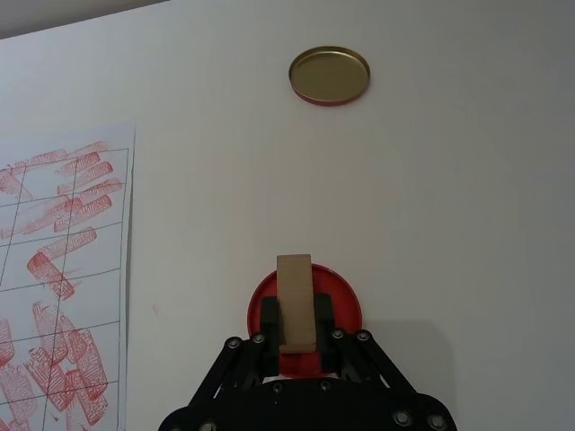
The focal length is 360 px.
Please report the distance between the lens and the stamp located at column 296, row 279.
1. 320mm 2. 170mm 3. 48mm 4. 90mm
2
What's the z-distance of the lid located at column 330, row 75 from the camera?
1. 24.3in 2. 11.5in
2
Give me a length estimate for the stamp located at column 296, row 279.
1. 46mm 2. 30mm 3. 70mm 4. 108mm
1
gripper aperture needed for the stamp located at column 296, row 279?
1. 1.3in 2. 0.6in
2
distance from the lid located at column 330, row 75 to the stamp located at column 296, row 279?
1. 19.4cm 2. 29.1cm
1
